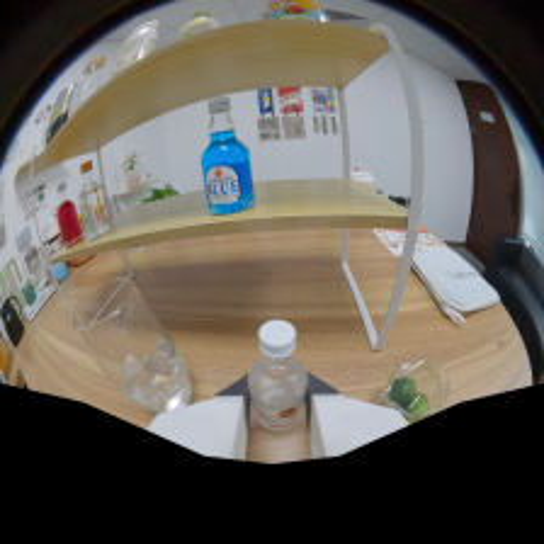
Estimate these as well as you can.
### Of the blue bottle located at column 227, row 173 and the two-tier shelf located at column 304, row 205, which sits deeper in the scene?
The two-tier shelf

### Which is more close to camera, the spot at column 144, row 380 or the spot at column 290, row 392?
The spot at column 290, row 392

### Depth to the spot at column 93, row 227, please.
17.0 cm

